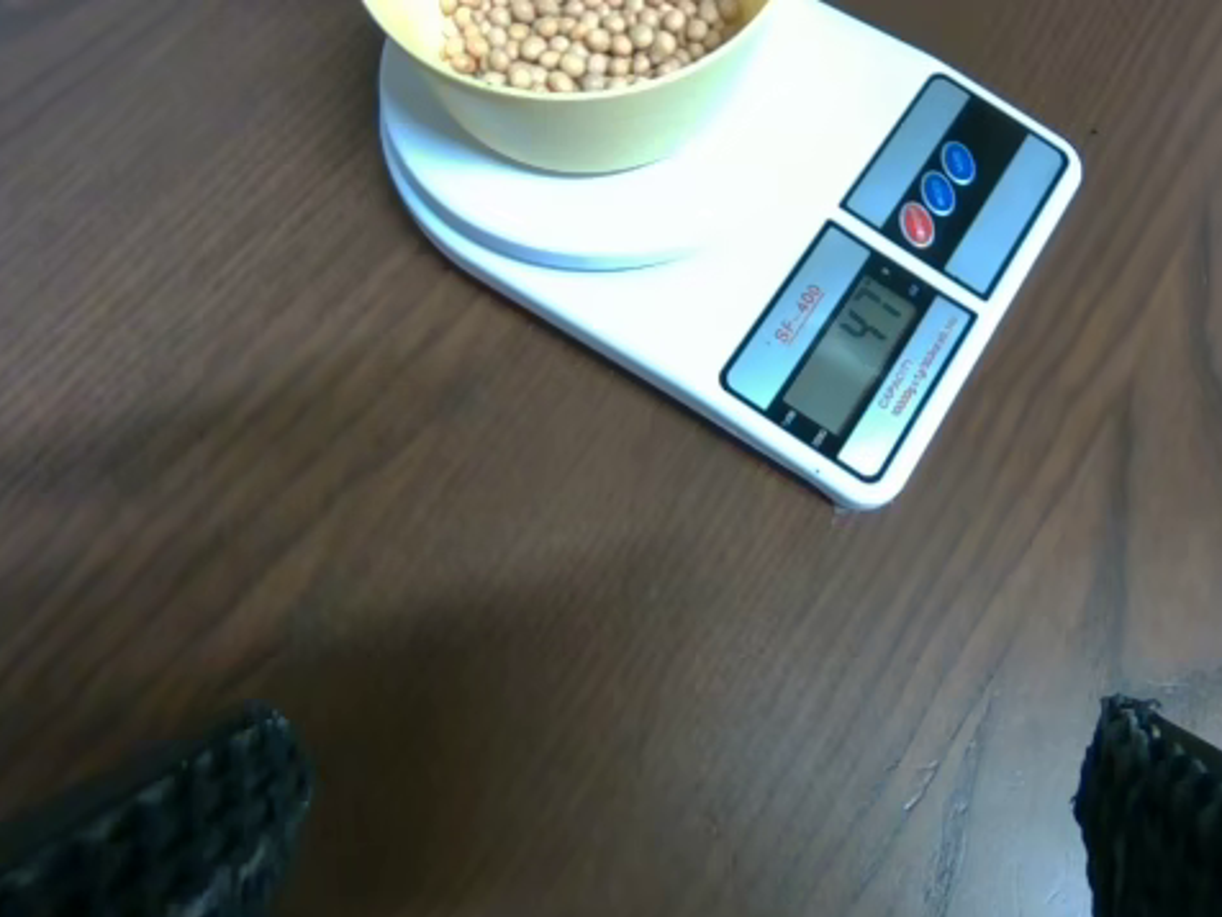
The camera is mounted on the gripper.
Query: From the camera, how far is the display near [863, 337]?
(A) 25.1cm
(B) 13.0cm
Result: (A) 25.1cm
Query: Report the point-to-point distance between the scale near [789, 268] and the pale yellow-green bowl near [573, 132].
(A) 16.7cm
(B) 7.6cm
Result: (B) 7.6cm
Query: Quick one: is the display near [863, 337] under 0.9cm wide?
(A) No
(B) Yes
Result: (A) No
Query: What depth does the camera see the scale at?
(A) 25.4cm
(B) 9.7cm
(C) 15.7cm
Result: (A) 25.4cm
